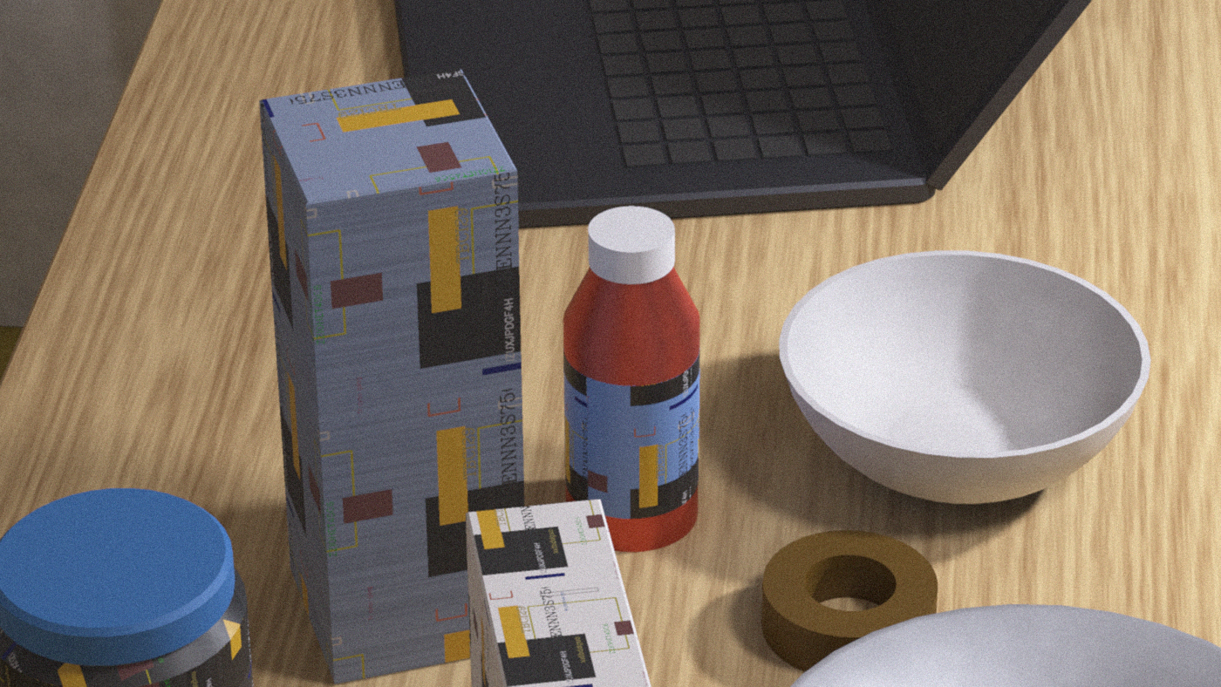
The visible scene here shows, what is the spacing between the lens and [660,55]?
62.82 inches

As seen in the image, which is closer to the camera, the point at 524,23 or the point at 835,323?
the point at 835,323

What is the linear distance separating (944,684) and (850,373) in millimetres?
182

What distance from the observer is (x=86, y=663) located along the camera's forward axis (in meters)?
1.12

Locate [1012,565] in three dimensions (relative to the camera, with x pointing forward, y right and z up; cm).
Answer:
(131.4, 14.4, -7.9)

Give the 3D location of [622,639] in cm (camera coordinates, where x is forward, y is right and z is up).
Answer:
(101.6, 0.3, -8.2)

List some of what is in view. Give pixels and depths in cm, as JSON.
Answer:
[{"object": "bowl", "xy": [963, 372], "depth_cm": 140.1}]

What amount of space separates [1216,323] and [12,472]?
1.540 feet

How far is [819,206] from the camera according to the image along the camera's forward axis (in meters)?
1.51

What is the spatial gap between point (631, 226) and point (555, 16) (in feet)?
1.21

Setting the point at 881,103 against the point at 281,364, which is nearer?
the point at 281,364

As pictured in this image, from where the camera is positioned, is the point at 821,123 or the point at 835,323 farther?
the point at 821,123

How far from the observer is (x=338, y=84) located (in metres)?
1.60

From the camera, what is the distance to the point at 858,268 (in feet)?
4.57

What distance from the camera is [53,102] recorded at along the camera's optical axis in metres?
2.95

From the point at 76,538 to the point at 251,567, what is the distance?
170 millimetres

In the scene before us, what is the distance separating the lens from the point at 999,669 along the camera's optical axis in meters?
1.24

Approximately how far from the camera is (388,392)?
1.20 metres
